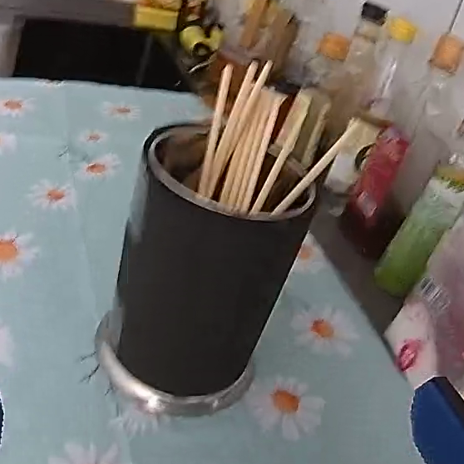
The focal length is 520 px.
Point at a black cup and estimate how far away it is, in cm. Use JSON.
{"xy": [205, 272], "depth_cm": 27.6}
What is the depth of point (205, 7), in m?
1.12
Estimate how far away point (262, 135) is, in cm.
33.2
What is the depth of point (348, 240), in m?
0.58
